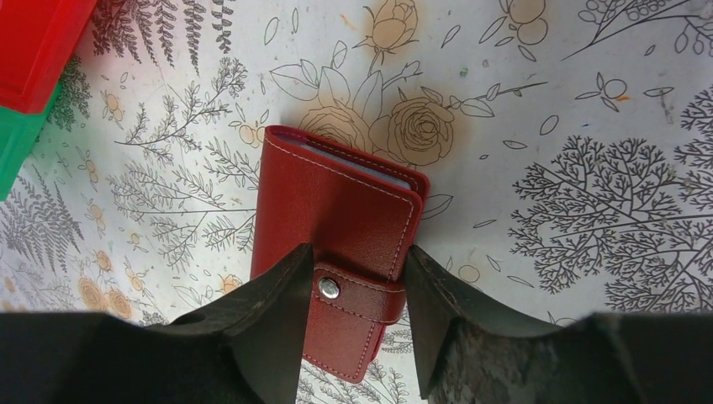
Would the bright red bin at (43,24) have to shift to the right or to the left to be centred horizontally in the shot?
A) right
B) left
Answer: A
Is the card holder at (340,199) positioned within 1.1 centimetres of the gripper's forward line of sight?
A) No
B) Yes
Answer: A
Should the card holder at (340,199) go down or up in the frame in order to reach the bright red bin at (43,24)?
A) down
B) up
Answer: B
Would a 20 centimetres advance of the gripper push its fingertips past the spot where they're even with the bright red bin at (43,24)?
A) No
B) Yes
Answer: B
